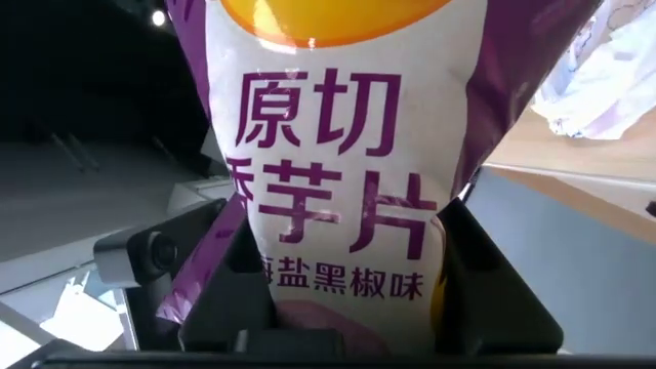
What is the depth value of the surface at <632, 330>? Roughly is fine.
Around 1.3 m
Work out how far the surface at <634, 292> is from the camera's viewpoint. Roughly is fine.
Around 1.4 m
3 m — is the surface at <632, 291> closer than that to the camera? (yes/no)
Yes
